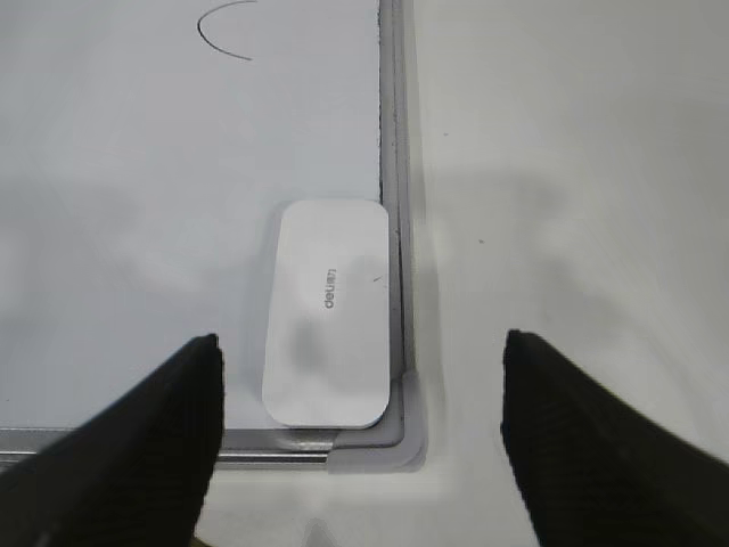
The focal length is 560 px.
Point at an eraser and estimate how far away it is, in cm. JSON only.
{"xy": [330, 331], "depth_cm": 27.3}
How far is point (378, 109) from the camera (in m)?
0.397
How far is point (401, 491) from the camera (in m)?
0.272
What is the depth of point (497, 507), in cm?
26.7
